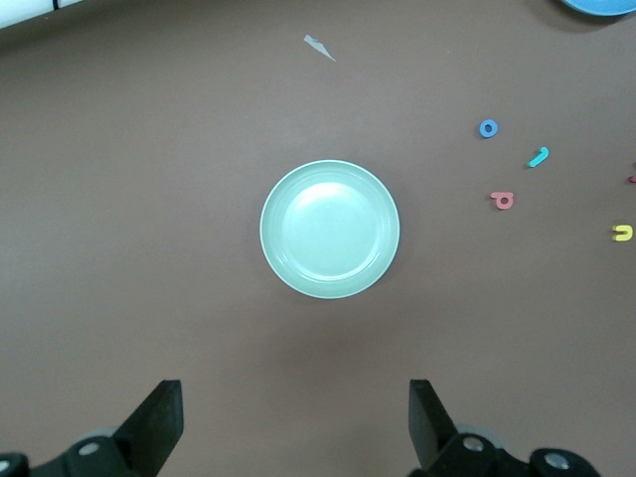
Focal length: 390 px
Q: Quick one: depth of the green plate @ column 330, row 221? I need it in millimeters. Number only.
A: 563
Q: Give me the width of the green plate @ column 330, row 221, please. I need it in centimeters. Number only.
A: 19.7
